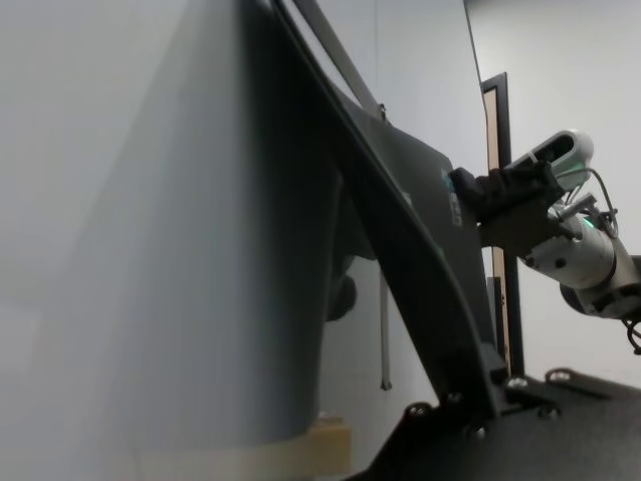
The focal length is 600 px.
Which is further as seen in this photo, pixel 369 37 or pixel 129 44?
pixel 369 37

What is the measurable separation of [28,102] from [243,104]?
0.09 meters

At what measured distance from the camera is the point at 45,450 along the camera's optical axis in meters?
0.11

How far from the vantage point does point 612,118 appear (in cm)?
204.9

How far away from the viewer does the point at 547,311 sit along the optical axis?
2.18m

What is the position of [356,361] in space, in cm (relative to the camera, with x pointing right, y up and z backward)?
(1.8, -6.0, -29.8)

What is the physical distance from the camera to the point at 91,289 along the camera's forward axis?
5.00 inches

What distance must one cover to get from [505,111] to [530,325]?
84.0 centimetres

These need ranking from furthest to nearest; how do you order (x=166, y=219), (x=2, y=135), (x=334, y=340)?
1. (x=334, y=340)
2. (x=166, y=219)
3. (x=2, y=135)

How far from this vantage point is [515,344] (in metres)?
2.26

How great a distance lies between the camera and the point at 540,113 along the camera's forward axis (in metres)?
2.28

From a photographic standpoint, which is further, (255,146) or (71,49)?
(255,146)

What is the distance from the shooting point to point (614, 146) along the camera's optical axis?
6.648 ft

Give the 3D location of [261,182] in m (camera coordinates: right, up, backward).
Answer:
(-0.020, 0.020, -0.205)

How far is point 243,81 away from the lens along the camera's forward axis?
0.20m

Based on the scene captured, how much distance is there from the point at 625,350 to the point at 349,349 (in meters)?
1.94

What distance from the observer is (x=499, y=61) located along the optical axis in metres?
2.46

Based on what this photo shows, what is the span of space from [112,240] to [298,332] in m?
0.11

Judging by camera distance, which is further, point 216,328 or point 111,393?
point 216,328

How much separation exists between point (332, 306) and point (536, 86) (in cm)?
228.7

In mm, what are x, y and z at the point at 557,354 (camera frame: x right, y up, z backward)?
(833, -404, -2126)

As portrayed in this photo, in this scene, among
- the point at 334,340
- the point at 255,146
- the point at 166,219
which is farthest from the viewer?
the point at 334,340

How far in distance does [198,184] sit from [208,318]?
0.04 m
